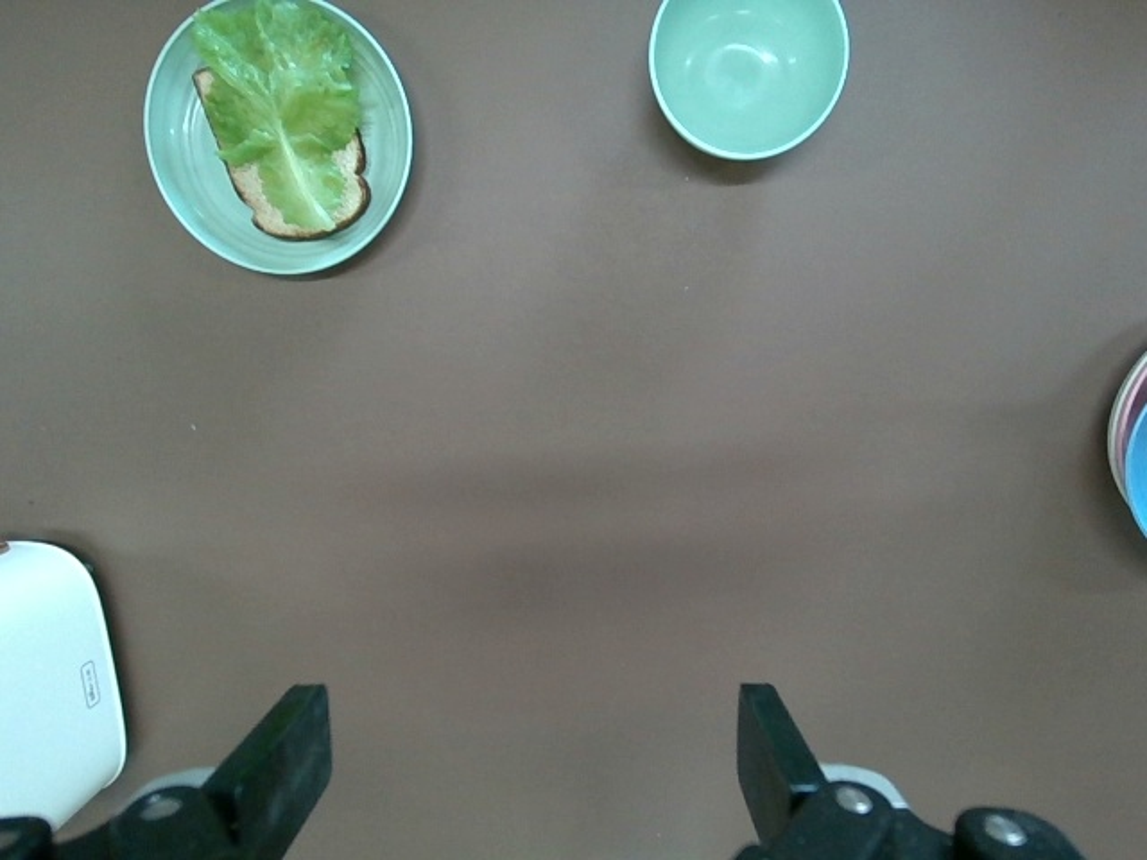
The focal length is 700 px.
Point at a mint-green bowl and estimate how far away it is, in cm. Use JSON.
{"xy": [748, 74], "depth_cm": 50.4}
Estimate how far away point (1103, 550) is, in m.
0.57
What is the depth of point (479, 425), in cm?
56.3
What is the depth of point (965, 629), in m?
0.58
